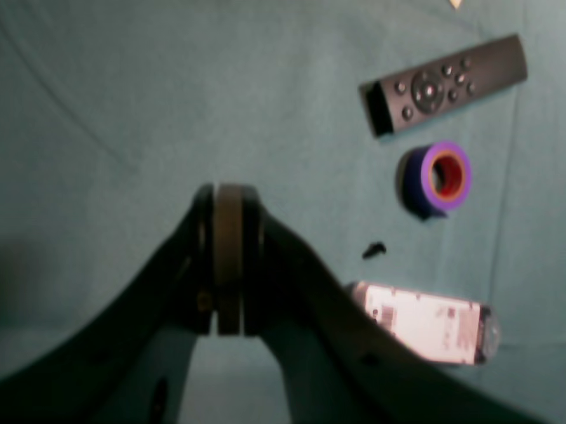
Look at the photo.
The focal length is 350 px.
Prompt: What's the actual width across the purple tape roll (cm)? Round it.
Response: 5 cm

